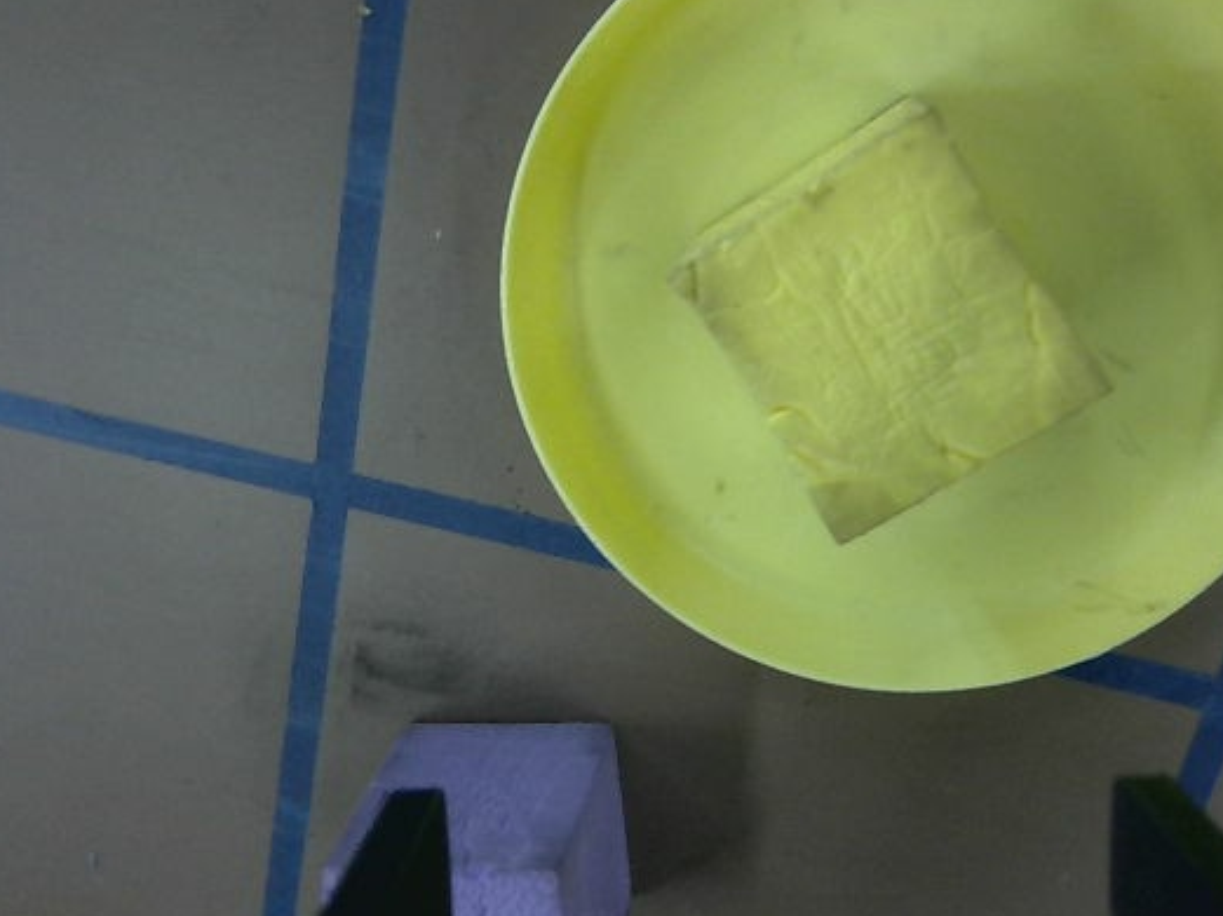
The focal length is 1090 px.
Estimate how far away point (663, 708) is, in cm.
29.3
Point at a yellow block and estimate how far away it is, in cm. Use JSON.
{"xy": [890, 320], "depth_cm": 19.6}
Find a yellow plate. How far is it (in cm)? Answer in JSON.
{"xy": [639, 99], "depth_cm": 24.4}
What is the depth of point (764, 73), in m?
0.243
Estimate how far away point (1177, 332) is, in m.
0.250
